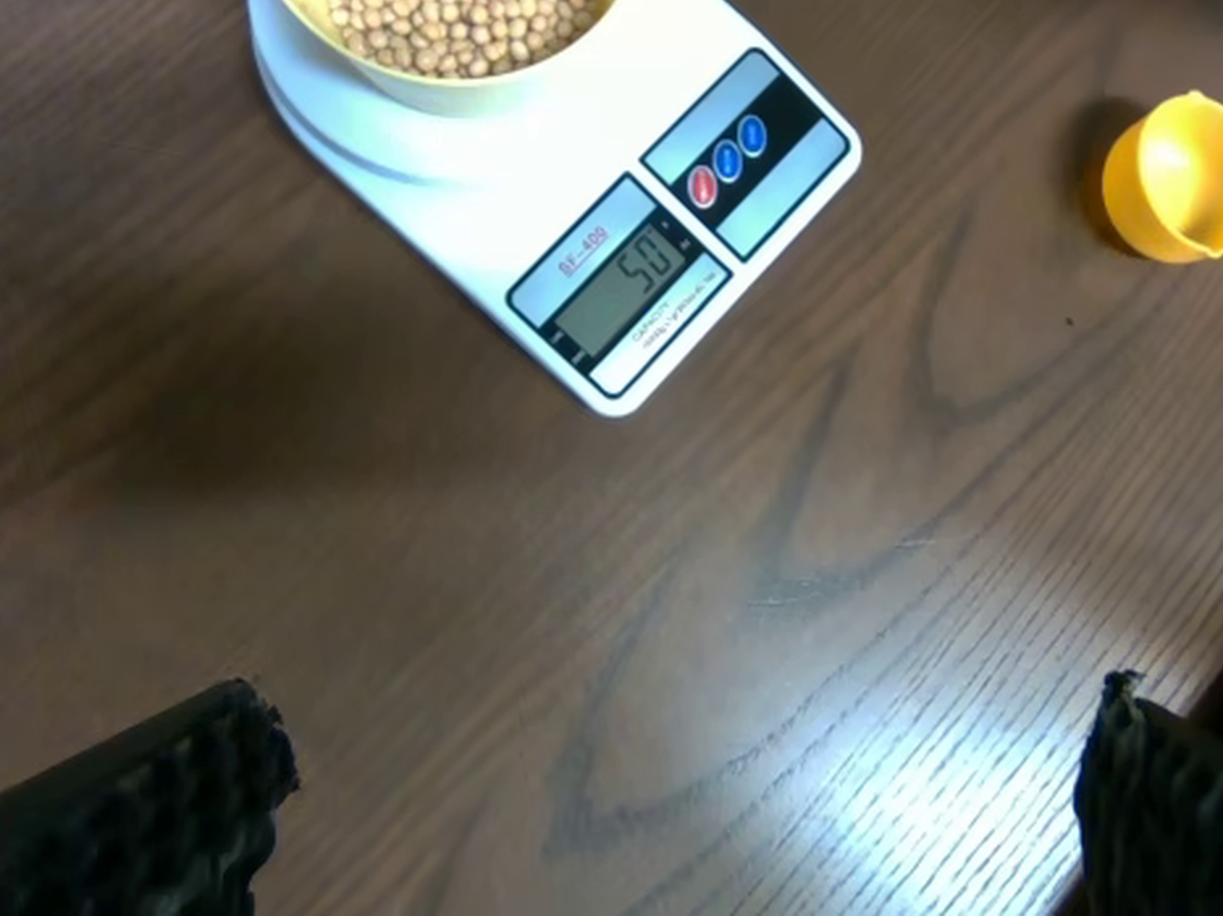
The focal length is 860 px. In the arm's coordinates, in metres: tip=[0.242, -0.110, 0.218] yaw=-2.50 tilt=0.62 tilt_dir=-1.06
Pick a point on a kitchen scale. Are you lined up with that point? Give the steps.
Kitchen scale: at (599, 206)
Going straight down, the gripper lands at: (627, 632)
Offset right in the picture ≈ -0.015 m
Offset up in the picture ≈ 0.156 m
Picture right, in the arm's axes = (cos(yaw), sin(yaw)) = (cos(-2.50), sin(-2.50)) = (-0.801, -0.598)
Picture up, in the arm's axes = (-sin(yaw), cos(yaw)) = (0.598, -0.801)
Move = offset right * picture right + offset up * picture up = -0.015 * (-0.801, -0.598) + 0.156 * (0.598, -0.801) = (0.105, -0.116) m
Target = tip + move = (0.242, -0.110) + (0.105, -0.116) = (0.347, -0.226) m
Length of the move = sqrt(0.105^2 + (-0.116)^2) = 0.156 m
Lined up (within 0.02 m)? 0.156 >= 0.02, so no
